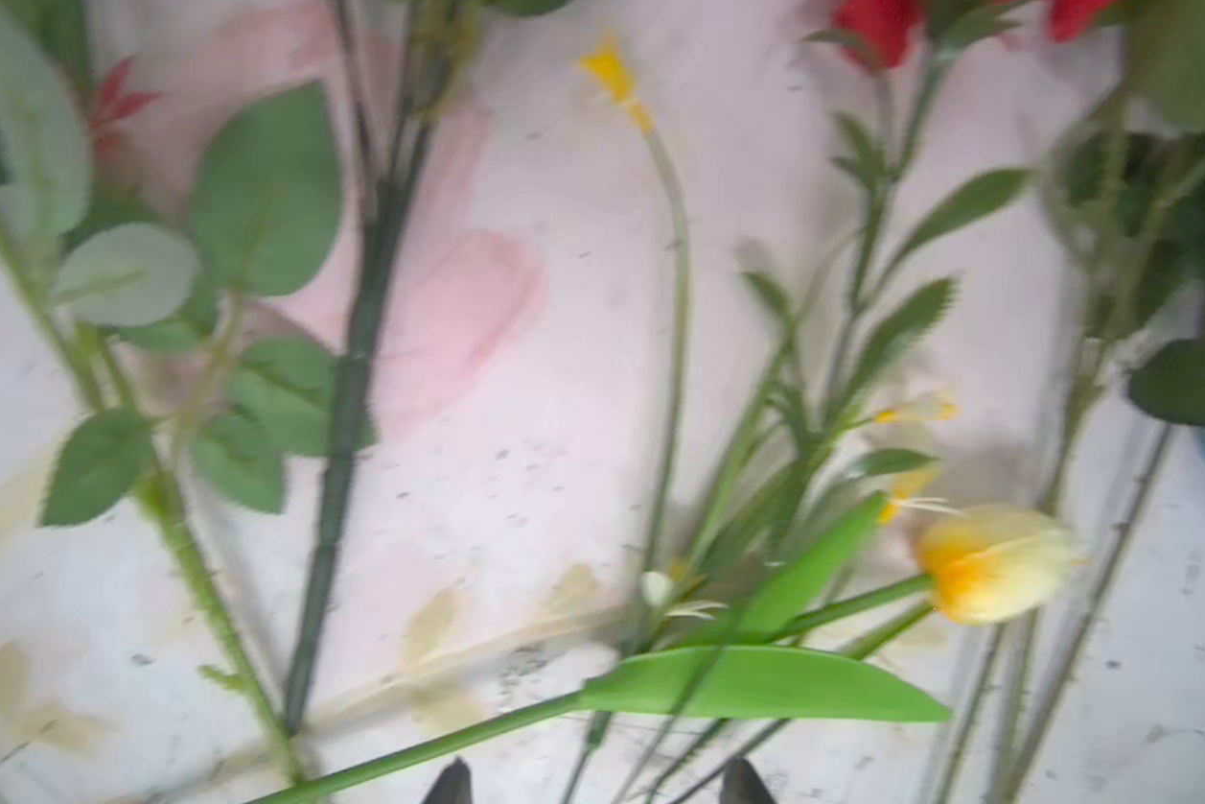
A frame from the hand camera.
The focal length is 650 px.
Q: check: width of the yellow tulip at (x=994, y=563) < 3.2 centimetres?
A: No
